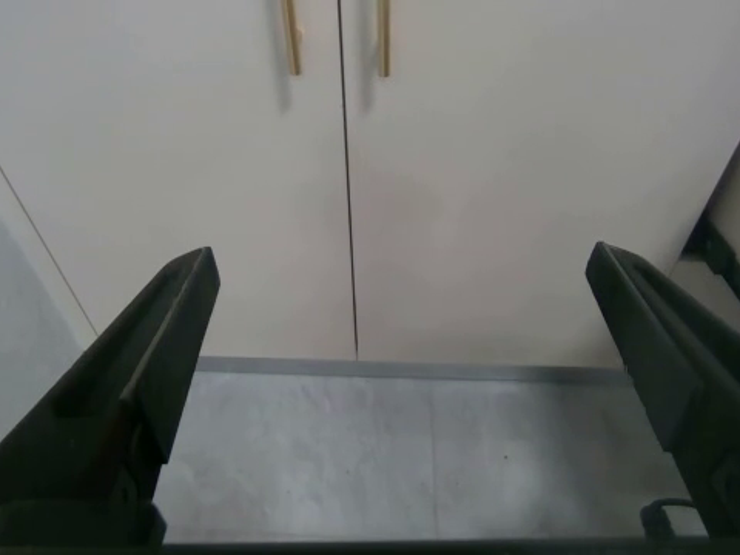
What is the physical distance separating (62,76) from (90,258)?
242mm

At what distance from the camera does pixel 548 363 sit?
2.474 ft

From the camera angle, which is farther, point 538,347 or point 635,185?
point 538,347

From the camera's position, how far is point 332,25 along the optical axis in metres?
0.442

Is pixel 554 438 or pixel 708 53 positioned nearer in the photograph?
pixel 708 53

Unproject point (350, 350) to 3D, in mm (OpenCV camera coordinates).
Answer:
(-30, 109, 748)

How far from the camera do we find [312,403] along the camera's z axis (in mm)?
817

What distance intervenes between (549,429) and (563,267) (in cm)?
30.3

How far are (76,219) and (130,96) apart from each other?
193mm

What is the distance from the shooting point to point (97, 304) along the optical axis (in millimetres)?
696

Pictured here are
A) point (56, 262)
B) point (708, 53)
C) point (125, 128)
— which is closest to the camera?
point (708, 53)

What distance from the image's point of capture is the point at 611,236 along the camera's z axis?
59.1 centimetres

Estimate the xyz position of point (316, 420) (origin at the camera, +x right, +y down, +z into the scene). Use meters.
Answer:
(-0.087, 0.229, 0.798)

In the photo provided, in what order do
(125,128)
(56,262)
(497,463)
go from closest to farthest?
(125,128) < (56,262) < (497,463)

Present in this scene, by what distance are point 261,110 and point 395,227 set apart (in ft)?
0.651

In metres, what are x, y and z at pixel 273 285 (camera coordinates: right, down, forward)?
(-0.129, 0.011, 0.660)

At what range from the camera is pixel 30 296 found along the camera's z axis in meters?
0.656

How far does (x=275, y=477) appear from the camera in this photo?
0.738 metres

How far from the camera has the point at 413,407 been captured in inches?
31.95

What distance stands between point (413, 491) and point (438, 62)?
0.573m

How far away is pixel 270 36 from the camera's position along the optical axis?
0.450 meters

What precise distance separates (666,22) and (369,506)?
0.671 meters

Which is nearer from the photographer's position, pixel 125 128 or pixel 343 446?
pixel 125 128
